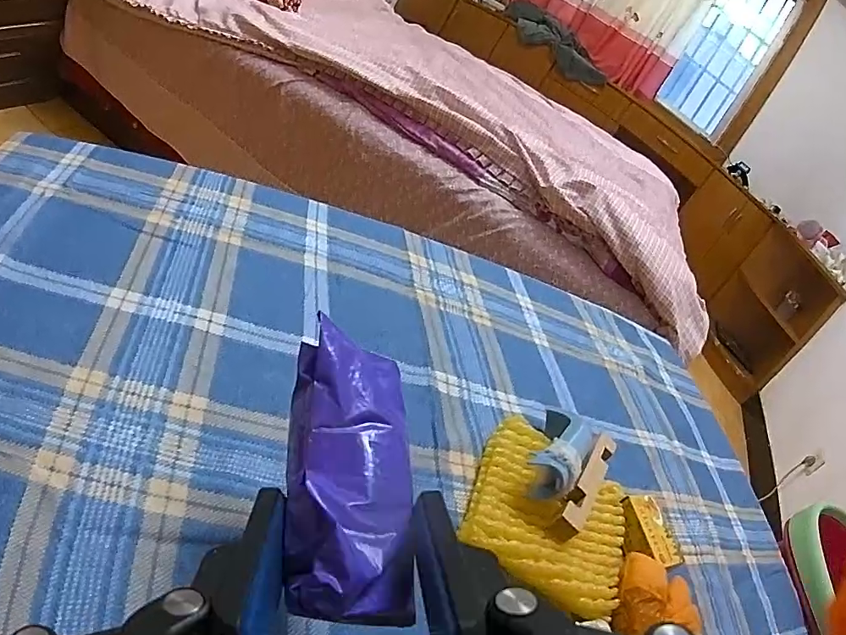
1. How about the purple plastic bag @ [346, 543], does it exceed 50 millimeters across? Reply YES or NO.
NO
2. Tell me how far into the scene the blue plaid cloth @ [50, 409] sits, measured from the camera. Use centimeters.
Estimated at 15.4 centimeters.
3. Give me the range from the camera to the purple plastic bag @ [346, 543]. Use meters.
Close to 0.105 meters.
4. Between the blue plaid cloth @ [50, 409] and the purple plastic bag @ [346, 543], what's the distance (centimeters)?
Roughly 11.5 centimeters.
